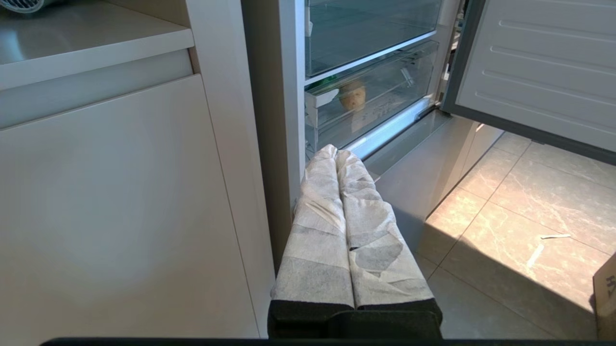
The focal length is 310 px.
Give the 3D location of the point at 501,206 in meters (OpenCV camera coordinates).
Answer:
(1.060, 0.162, 1.720)

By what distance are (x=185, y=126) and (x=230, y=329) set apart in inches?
18.72

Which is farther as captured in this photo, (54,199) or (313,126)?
(313,126)

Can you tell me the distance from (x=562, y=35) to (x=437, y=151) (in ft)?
1.218

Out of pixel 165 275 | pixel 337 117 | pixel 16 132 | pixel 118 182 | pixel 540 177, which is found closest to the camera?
pixel 16 132

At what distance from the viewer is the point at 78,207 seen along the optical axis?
0.333 meters

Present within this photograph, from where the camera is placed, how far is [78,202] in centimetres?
33.2

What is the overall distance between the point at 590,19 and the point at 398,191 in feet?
1.615

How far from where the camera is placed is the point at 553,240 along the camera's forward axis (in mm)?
1539

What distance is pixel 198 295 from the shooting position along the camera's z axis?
1.777 feet

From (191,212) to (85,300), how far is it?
0.525 ft

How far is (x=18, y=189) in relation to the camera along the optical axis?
0.950 ft

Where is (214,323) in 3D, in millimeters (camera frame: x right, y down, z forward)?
(-180, 284, 611)

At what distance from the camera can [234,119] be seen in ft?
1.418

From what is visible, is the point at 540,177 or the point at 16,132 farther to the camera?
the point at 540,177

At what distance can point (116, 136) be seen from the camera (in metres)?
0.331

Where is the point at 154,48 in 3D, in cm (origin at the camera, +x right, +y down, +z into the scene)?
(-15.6, -13.1, 32.1)

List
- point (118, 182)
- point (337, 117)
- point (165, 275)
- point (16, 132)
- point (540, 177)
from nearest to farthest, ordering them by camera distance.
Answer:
point (16, 132) < point (118, 182) < point (165, 275) < point (337, 117) < point (540, 177)

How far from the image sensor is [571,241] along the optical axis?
1527mm

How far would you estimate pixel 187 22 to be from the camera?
335 millimetres

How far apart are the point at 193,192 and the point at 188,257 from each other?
115 mm

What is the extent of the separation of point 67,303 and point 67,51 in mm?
286
